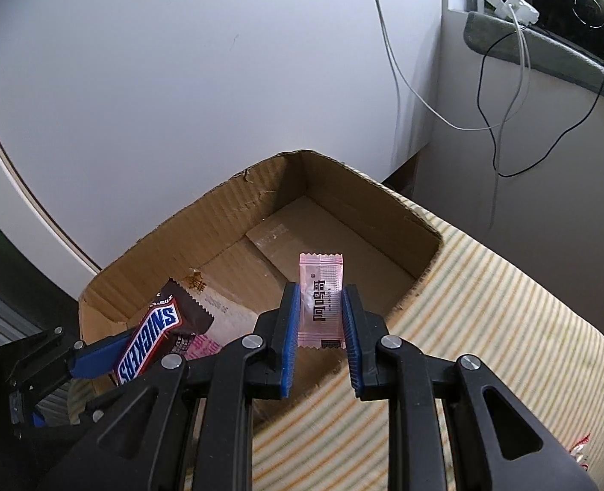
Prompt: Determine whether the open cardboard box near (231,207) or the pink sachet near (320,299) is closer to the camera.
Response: Weighing the open cardboard box near (231,207) against the pink sachet near (320,299) for camera distance, the nearer is the pink sachet.

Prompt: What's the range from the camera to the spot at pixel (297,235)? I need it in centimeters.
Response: Seen from the camera, the spot at pixel (297,235) lies at a depth of 24.9 cm.

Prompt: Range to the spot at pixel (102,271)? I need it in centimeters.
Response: The spot at pixel (102,271) has a depth from the camera of 18.1 cm.

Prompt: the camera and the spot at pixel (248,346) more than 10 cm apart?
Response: Nope

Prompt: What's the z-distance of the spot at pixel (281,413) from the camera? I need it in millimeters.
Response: The distance from the camera to the spot at pixel (281,413) is 158 mm.

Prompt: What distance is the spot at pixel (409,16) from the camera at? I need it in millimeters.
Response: The camera sees the spot at pixel (409,16) at a depth of 252 mm.

